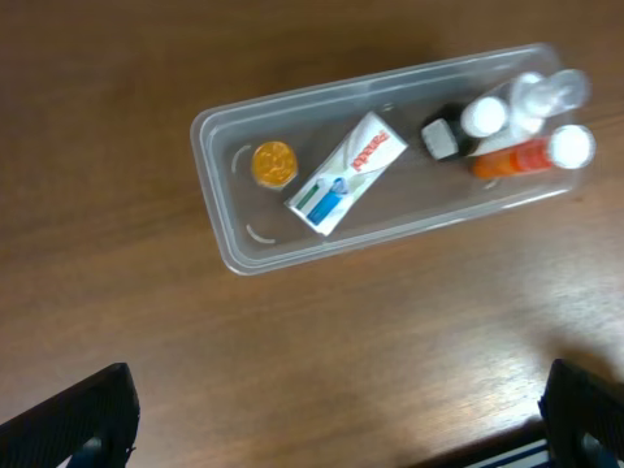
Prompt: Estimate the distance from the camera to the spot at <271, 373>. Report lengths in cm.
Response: ~43.9 centimetres

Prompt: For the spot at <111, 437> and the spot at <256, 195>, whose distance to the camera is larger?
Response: the spot at <256, 195>

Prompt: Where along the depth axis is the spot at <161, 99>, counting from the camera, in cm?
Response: ~42.4 centimetres

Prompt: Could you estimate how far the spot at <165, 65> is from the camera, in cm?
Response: ~42.4 centimetres

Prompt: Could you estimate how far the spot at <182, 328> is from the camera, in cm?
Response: ~43.0 centimetres

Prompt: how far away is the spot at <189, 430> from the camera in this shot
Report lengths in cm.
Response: ~43.3 centimetres

